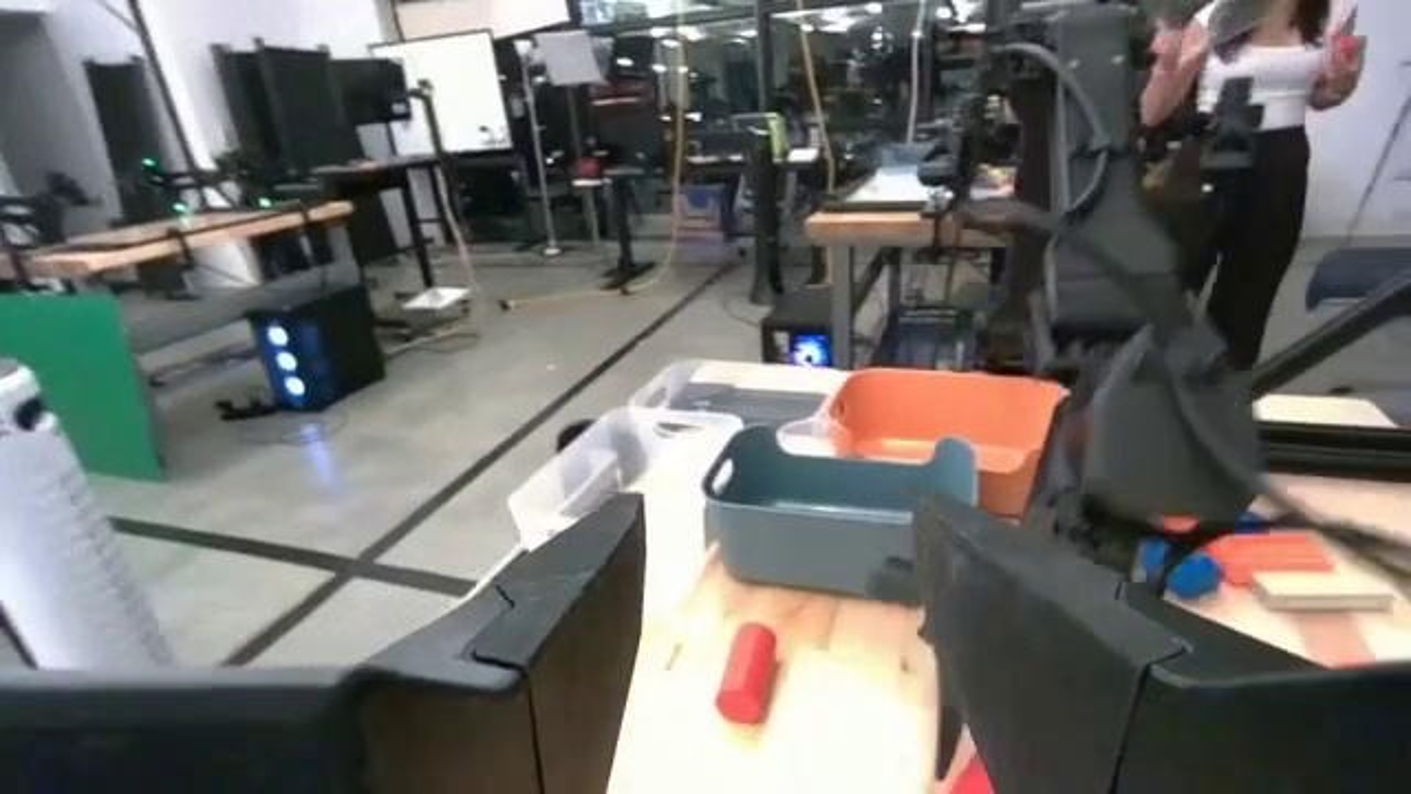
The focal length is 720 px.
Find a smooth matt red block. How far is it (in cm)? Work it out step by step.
Position in the image: (752, 664)
Edges: (737, 722), (761, 624)
Size in the image = √((761 - 737)² + (722 - 624)²) = 101 px
Physical size ≈ 6.4 cm
Depth = focal length · physical size / size in the image = 720 · 6.4 / 101 = 45.6 cm
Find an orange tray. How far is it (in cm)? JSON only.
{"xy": [898, 409], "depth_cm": 74.7}
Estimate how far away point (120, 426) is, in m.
2.781
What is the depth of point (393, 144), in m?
4.295
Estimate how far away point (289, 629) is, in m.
1.921
